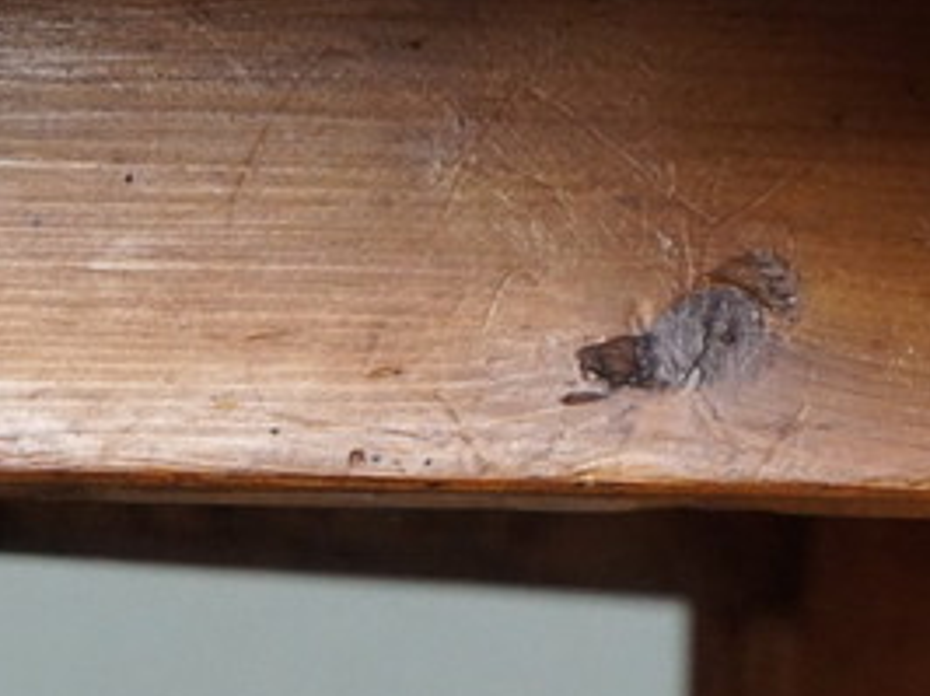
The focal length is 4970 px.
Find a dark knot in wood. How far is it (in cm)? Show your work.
Position in the image: (697, 334)
Opposite edges: (564, 400), (795, 285)
Size in the image = sqrt((795 - 564)**2 + (400 - 285)**2) = 258 px
Real size ~ 2.6 cm
Depth = focal length * real size / size in the image = 4970 * 2.6 / 258 = 50.1 cm
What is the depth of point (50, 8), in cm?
51.0
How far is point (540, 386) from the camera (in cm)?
50.0
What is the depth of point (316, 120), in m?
0.51
